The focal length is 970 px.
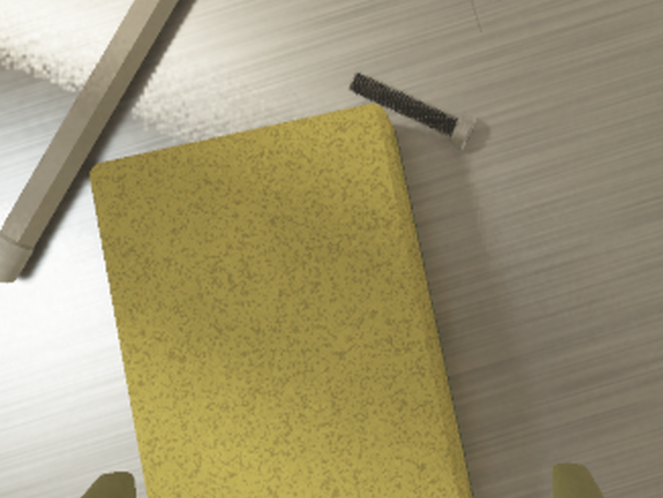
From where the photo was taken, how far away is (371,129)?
0.734 feet

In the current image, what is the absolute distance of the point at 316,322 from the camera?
0.226m

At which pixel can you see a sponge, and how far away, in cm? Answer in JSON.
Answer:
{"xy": [285, 372], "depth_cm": 22.6}

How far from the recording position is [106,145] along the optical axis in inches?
10.59

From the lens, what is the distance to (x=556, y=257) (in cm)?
25.3

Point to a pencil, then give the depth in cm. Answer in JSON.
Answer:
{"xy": [94, 104], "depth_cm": 25.9}

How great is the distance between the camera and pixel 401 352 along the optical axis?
0.223m

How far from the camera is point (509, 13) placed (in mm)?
255

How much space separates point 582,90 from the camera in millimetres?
252

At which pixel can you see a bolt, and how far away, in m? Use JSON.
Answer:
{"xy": [413, 108], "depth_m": 0.252}
